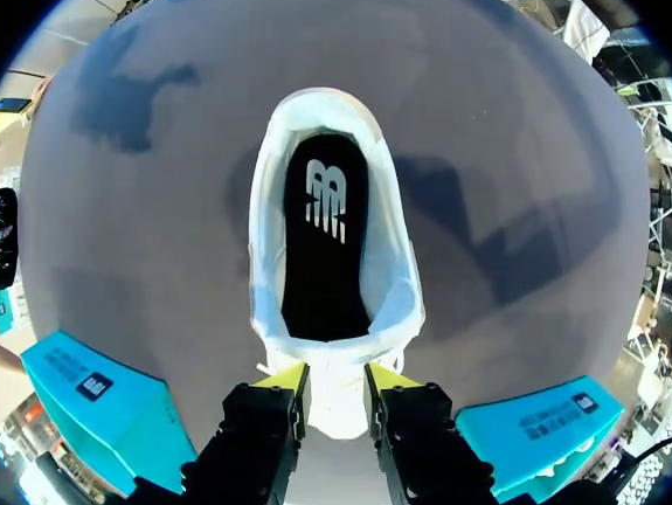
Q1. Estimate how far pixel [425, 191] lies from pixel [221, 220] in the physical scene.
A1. 0.193 m

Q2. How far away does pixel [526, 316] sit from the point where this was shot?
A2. 0.232 m

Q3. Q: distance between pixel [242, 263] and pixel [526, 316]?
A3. 0.332 m

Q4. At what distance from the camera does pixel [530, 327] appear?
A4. 0.235 m

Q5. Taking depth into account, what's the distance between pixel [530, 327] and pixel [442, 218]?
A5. 0.197 m

